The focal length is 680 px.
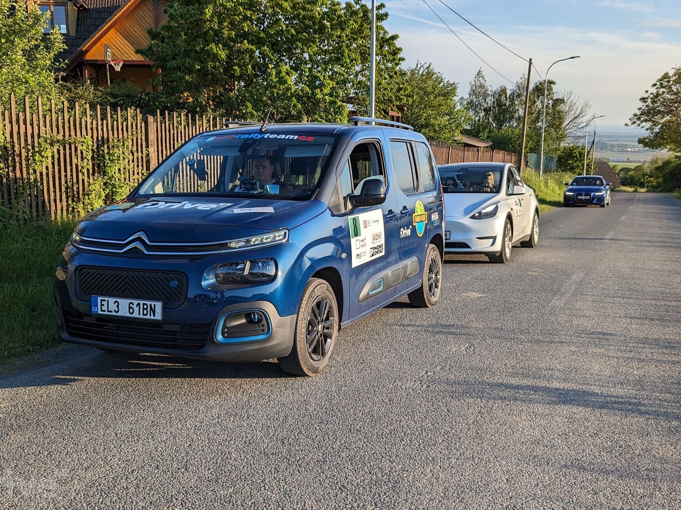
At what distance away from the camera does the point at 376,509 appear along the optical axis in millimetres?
3063

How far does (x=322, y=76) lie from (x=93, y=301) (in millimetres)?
17739

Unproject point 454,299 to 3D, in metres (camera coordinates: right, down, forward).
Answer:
(1.36, 0.54, 8.08)

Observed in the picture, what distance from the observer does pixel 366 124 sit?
6.76 meters

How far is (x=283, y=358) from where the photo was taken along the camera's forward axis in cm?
483

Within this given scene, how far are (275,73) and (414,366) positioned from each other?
53.8ft

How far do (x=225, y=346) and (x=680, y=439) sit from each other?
9.23 feet

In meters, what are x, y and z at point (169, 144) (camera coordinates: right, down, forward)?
(-3.00, -1.94, 11.78)

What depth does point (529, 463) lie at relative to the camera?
11.9ft

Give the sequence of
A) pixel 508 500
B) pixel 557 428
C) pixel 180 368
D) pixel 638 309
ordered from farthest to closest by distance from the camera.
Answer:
pixel 638 309 → pixel 180 368 → pixel 557 428 → pixel 508 500

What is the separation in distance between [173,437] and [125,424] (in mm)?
369

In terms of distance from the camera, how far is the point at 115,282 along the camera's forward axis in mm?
4451

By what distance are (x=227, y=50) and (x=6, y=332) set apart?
56.7 ft

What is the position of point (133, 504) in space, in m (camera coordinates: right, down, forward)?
(-0.94, 1.14, 3.07)

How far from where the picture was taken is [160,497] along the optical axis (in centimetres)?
314

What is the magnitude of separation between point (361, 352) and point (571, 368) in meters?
1.69

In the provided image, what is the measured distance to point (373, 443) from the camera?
3820mm

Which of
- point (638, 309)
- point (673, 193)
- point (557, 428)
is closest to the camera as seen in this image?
point (557, 428)

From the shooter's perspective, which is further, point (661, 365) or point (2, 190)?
point (2, 190)

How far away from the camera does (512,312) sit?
737 cm

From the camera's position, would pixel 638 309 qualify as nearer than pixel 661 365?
No

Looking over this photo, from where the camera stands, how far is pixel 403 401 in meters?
4.55

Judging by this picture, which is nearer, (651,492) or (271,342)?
(651,492)
